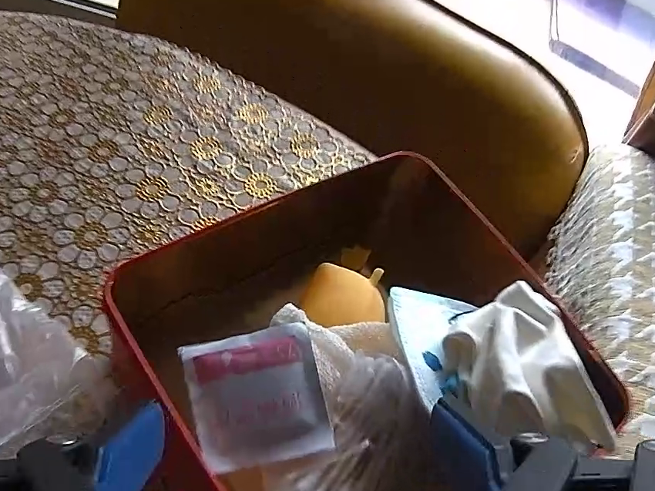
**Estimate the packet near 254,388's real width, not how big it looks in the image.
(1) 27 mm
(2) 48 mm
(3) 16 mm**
2

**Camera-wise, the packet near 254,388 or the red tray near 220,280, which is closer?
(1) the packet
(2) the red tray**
1

